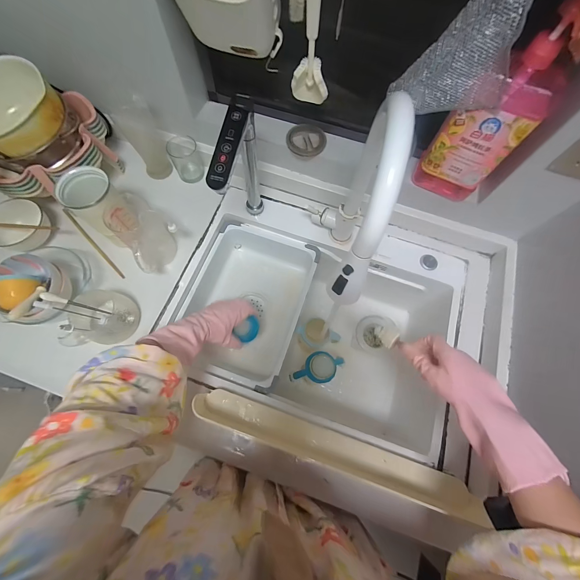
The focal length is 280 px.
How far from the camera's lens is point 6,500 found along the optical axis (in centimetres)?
19.6

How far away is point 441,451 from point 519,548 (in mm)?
233

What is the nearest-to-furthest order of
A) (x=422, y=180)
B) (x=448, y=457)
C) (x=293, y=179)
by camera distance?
(x=448, y=457), (x=422, y=180), (x=293, y=179)

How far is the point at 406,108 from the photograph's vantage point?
272 mm

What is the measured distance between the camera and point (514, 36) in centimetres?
33.3

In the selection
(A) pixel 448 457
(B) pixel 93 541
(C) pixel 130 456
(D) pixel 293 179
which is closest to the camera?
(B) pixel 93 541

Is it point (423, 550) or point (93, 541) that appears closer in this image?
point (93, 541)

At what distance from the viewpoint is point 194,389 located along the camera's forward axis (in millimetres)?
521

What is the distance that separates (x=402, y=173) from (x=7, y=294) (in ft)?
2.134

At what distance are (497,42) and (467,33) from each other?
0.126 ft

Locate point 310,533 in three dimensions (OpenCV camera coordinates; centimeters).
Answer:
(2.6, 31.0, 35.2)

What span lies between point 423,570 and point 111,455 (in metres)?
0.699

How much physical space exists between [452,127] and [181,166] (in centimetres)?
57.2

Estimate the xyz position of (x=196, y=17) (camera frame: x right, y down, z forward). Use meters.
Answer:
(-0.140, -0.405, 0.413)

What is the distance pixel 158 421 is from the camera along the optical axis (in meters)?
0.340

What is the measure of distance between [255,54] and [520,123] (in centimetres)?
41.6

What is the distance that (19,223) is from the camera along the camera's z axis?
1.953 ft

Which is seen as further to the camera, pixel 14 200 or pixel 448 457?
pixel 14 200

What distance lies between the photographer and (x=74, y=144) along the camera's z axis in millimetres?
568

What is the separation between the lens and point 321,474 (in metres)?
0.490

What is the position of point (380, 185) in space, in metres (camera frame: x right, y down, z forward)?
(0.090, -0.105, 0.277)

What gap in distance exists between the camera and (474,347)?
0.583 m

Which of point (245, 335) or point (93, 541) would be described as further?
point (245, 335)
